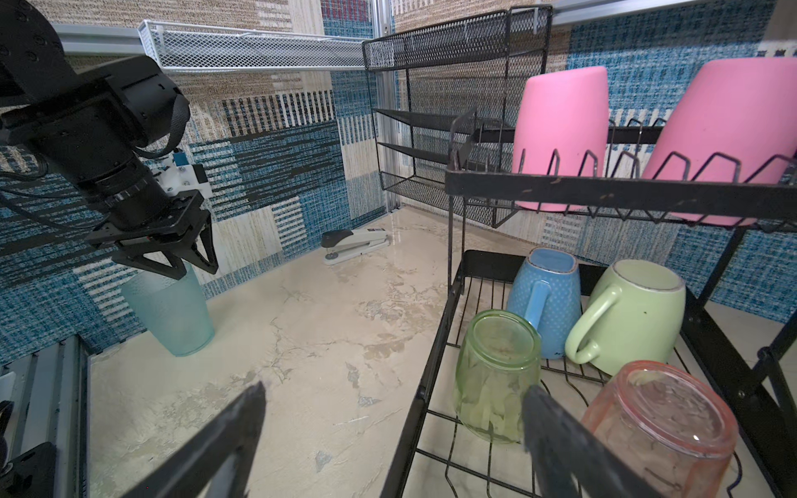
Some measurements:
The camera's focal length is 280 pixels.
(1) To get to the teal tumbler in this view, which way must the blue mug at column 546, row 287 slide, left or right?
Solution: left
(2) The dish rack at column 621, row 196 stays where it is. Does the teal tumbler need to be moved left or right to reach it?
Solution: right
(3) The pale-green mug at column 627, row 329 stays put; if you carried the teal tumbler there, would you move it right or left across the image?
Solution: right
(4) To reach the dish rack at column 621, row 196, which is stationary, would the teal tumbler move closer to the camera or farther from the camera?
Solution: closer
(5) Would you say the blue mug at column 546, row 287 is farther from the viewer than the dish rack at column 621, row 196, or closer to the viewer?
Solution: farther
(6) For reaching the dish rack at column 621, row 196, does the teal tumbler go up or down in the picture?
Solution: up
